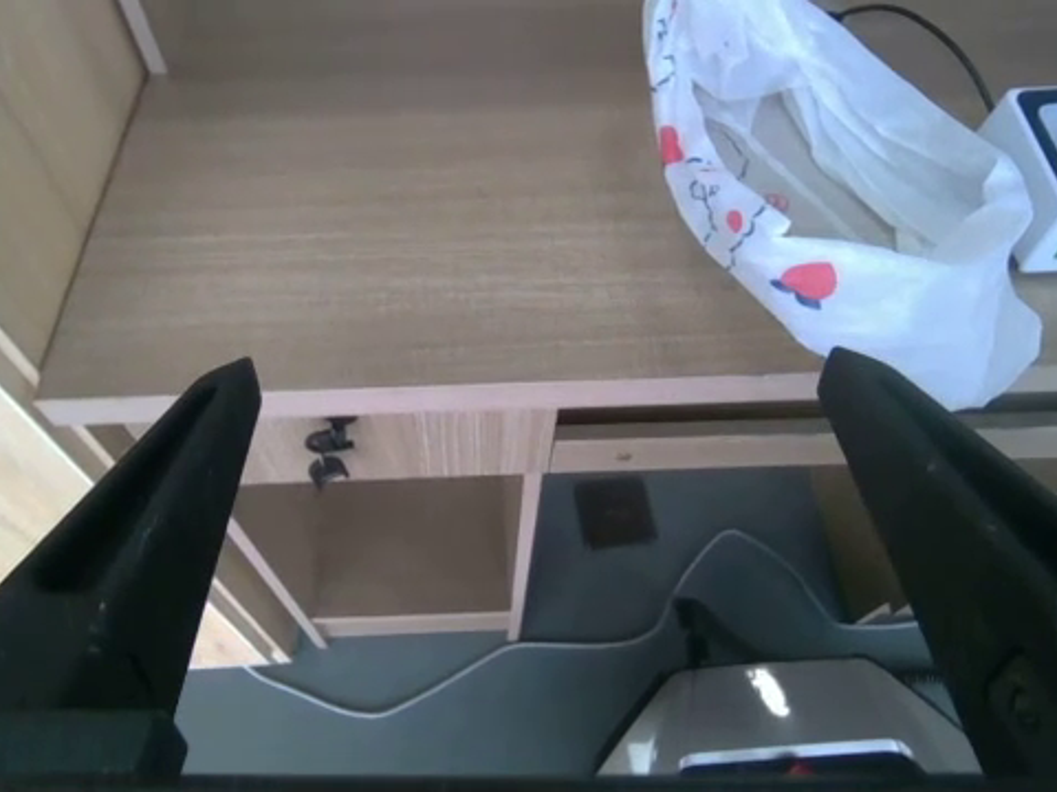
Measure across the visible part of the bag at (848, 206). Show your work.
Real size ≈ 29.7 cm
Edges: (645, 46), (1036, 354)
Size in pixels = sqrt((1036 - 645)^2 + (354 - 46)^2) = 498 px
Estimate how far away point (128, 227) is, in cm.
50.6
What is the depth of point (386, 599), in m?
0.968
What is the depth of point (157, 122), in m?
0.570
